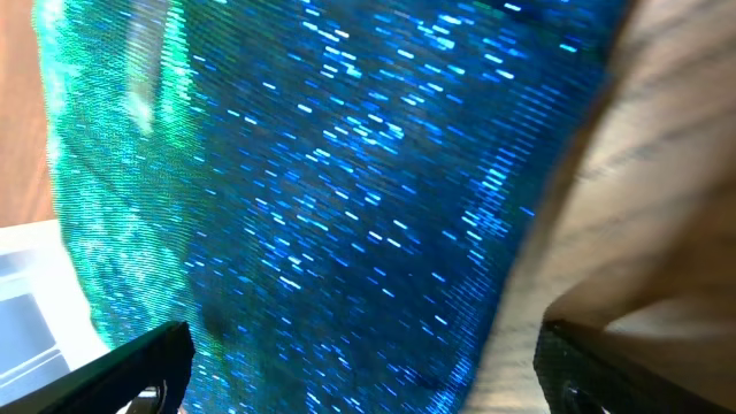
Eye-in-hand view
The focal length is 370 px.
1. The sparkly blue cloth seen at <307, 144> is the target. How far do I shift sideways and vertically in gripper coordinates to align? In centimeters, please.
The sideways and vertical offset from the gripper's axis to the sparkly blue cloth seen at <307, 144> is 1.8 centimeters to the left and 4.1 centimeters up.
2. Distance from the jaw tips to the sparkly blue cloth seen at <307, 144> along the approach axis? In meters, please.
Roughly 0.039 meters.
